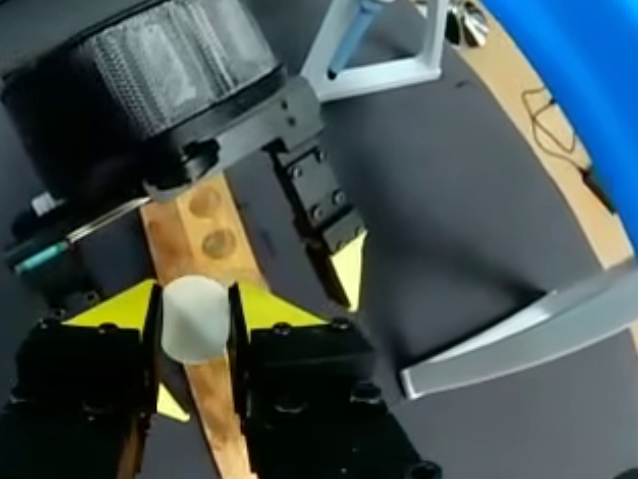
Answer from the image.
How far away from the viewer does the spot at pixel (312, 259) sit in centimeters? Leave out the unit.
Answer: 20.4
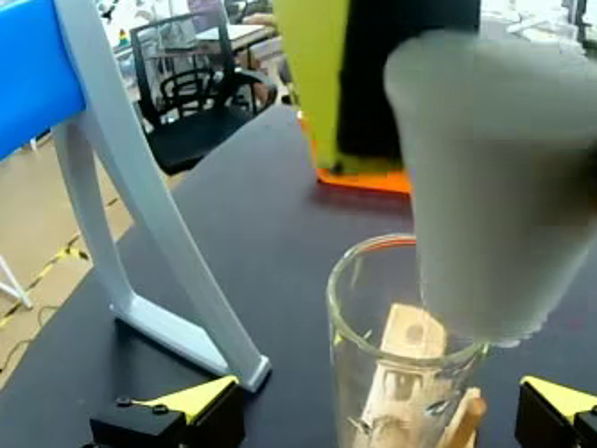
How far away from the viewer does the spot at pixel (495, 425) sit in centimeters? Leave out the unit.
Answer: 19.9
